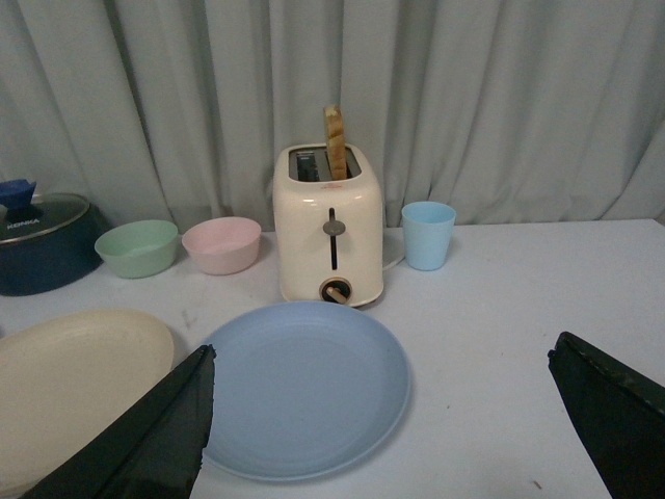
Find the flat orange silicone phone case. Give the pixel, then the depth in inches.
No flat orange silicone phone case in view, so I can't say.
Where in the image do you see a blue plate, and how far from the camera (in inches)?
x=302, y=384, 16.7 inches
Report the depth value at pixel x=487, y=108. Tell me briefly.
About 24.0 inches.
